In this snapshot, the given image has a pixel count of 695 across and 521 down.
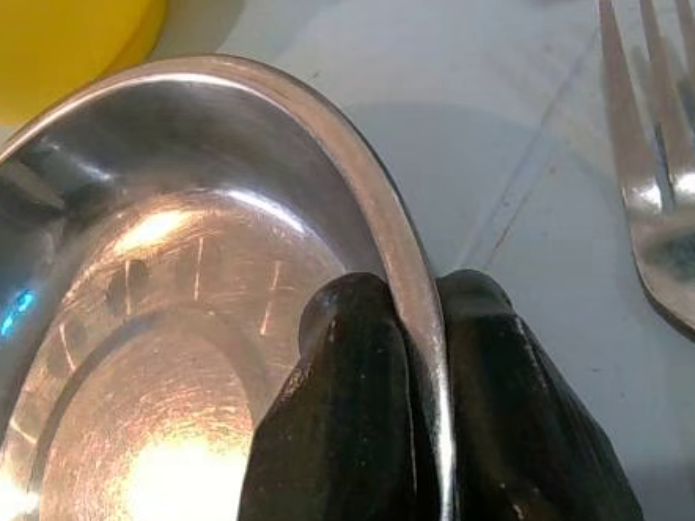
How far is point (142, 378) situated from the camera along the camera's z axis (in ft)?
0.48

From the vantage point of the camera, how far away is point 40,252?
0.17 metres

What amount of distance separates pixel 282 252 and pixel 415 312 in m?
0.06

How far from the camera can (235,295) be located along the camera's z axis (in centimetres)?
14.0

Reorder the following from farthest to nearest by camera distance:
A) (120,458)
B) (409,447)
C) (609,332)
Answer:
1. (120,458)
2. (609,332)
3. (409,447)

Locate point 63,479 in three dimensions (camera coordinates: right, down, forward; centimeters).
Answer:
(-6.7, 5.2, 14.9)

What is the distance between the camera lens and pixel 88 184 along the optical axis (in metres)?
0.16

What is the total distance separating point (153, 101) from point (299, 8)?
0.08 m

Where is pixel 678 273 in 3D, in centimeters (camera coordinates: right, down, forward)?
(5.2, 0.2, 10.1)

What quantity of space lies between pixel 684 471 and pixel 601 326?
2.6 cm

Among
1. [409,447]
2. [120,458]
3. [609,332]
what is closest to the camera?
[409,447]

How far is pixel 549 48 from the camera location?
5.51 inches

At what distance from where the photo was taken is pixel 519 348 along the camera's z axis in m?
0.07

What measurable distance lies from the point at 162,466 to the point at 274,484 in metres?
0.08

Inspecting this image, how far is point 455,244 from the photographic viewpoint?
5.14 inches

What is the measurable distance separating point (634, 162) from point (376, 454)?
8.0 cm

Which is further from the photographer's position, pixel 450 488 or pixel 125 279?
pixel 125 279

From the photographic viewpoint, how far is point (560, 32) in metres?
0.14

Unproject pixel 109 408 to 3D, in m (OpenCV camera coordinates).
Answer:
(-0.056, 0.035, 0.149)

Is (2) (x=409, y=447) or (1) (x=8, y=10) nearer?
(2) (x=409, y=447)

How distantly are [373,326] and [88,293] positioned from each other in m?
0.12

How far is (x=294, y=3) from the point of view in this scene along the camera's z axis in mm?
203

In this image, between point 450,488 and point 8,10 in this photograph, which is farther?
point 8,10
